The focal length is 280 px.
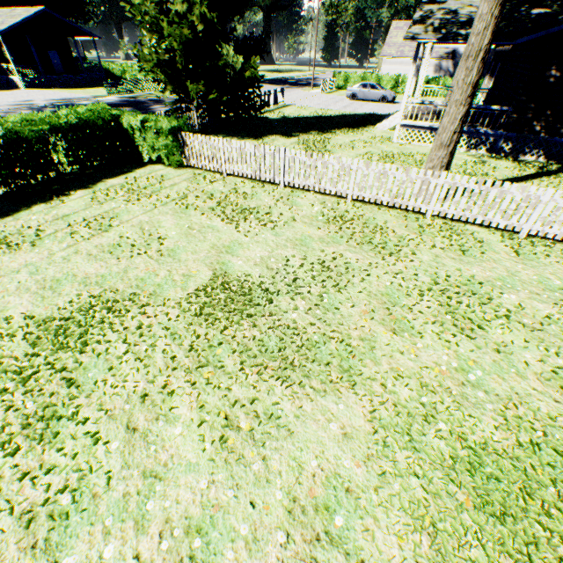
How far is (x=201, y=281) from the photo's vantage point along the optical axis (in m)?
6.17

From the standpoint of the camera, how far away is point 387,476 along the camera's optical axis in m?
3.41

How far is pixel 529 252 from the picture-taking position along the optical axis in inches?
285

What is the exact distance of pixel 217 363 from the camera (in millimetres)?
4566

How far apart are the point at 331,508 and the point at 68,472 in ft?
10.2

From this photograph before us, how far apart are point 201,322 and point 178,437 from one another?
1.96 meters

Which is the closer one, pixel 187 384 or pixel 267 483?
pixel 267 483

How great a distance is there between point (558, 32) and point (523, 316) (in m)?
13.9

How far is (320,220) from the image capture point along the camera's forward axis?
27.9 feet

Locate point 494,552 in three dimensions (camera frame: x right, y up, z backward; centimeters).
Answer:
(220, -280, -290)

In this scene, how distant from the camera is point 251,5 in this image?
78062 millimetres

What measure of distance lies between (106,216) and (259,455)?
8028mm

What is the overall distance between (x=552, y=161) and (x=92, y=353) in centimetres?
1996

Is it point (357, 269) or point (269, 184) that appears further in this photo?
point (269, 184)

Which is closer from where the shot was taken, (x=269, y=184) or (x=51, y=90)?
(x=269, y=184)

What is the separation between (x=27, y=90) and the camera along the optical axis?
2992cm

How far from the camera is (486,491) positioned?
3.31 meters

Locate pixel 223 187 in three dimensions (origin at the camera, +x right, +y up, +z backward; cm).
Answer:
(-211, 343, -1030)

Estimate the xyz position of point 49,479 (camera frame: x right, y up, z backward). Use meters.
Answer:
(-2.72, -2.33, -3.30)

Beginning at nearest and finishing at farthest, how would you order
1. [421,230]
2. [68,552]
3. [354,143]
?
1. [68,552]
2. [421,230]
3. [354,143]

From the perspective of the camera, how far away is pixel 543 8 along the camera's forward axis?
41.7ft

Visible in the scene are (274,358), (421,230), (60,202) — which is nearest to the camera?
(274,358)

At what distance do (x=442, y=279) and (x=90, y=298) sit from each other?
24.7 ft
